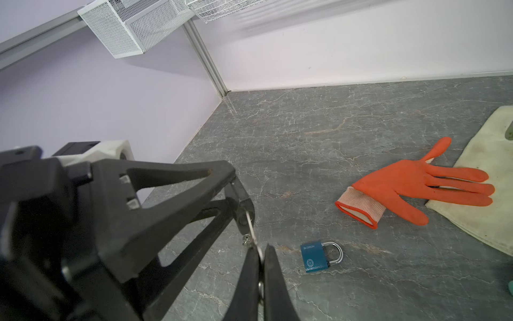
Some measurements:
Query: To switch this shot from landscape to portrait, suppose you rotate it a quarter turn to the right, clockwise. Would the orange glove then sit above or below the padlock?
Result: below
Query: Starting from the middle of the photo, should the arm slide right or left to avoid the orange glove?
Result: left
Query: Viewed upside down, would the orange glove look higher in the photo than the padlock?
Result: no
